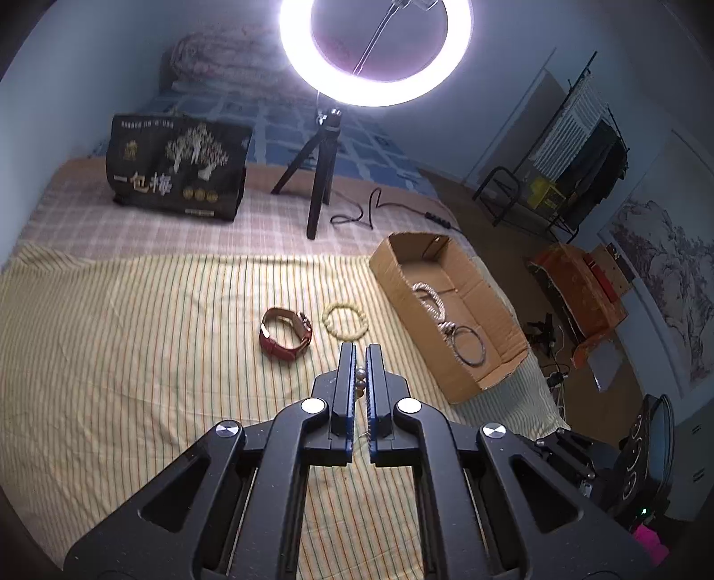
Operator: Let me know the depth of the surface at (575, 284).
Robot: ~1293 millimeters
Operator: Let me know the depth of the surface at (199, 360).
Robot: ~241 millimeters
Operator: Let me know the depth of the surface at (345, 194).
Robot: ~560 millimeters
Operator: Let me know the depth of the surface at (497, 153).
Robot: ~1908 millimeters
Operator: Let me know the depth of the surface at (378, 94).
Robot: ~323 millimeters
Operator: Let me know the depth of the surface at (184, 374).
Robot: ~224 millimeters
